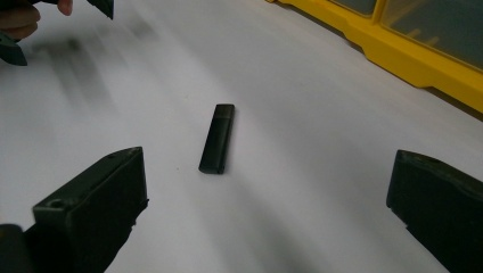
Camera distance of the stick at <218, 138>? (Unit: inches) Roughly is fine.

~7 inches

